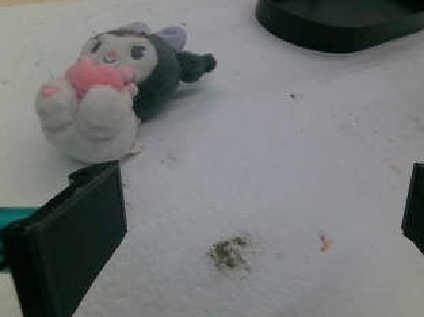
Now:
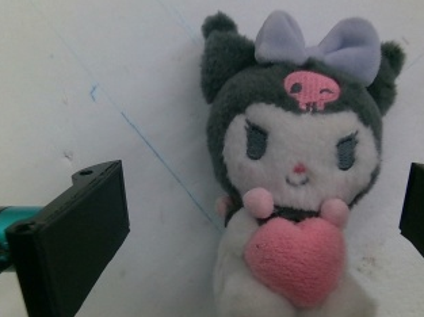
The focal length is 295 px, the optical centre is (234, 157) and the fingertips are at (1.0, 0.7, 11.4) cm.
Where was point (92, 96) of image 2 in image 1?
[37, 64]
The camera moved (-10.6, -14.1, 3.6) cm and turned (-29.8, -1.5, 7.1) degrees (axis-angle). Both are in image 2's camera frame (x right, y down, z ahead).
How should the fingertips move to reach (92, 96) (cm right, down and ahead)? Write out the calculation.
In image 1: (37, 64)
Lens distortion: small
Corrected for the turn = (37, 64) rotated by (29.8, 1.5, -7.1) degrees = (-45, -116)
Parallax in y = -116 - 96 = -212 px
Pixels from centre = -116 - 157 = -273 px
Depth = (focal length * move down - pixels from centre * move ahead) / parallax = (295 * (-14.1) - (-273) * 3.6) / (-212) = (-4159.5 - (-982.8)) / (-212) = -3176.7 / (-212) = 15.0 cm
Right of the camera = (x - centre x) * depth / focal length = (92 - 234) * 15.0 / 295 = -7.2 cm
Down from the camera = (y - centre y) * depth / focal length = (96 - 157) * 15.0 / 295 = -3.1 cm
Offset = (right, down, depth) - fingertips = (-7.2, -3.1, 15.0) - (1.0, 0.7, 11.4) = (-8.2, -3.8, 3.6) cm
Between the fingers? no
